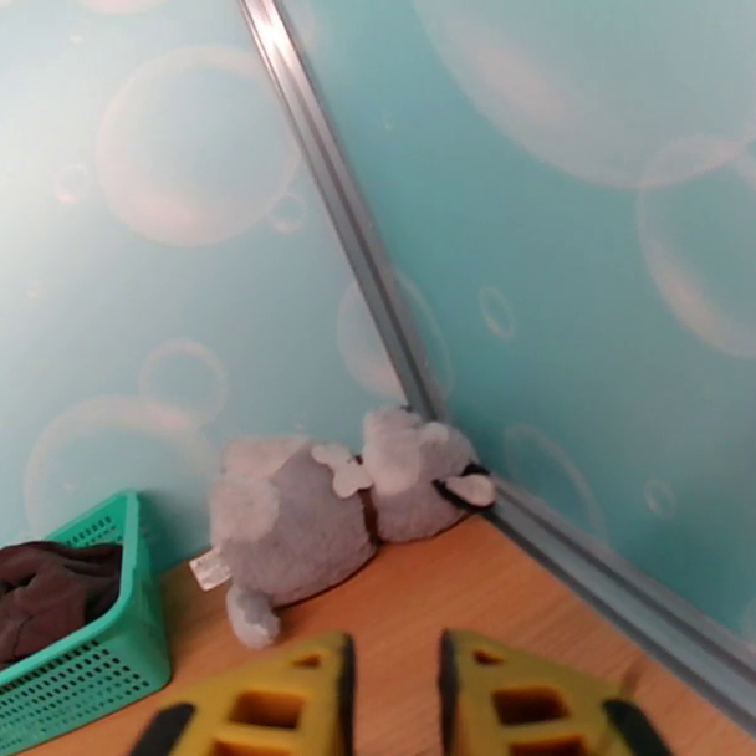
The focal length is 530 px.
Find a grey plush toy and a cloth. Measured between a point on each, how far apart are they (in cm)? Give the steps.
Grey plush toy: pixel (304, 510), depth ≈ 38.5 cm
Cloth: pixel (51, 588), depth ≈ 34.6 cm
Gap in the image plane ≈ 24.0 cm
Depth gap = 38.5 − 34.6 = 3.9 cm
Distance = √(gap in the image plane² + depth gap²) = √(24.0² + 3.9²) = 24.3 cm
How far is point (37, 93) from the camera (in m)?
0.40
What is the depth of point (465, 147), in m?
0.33
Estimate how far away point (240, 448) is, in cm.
43.0
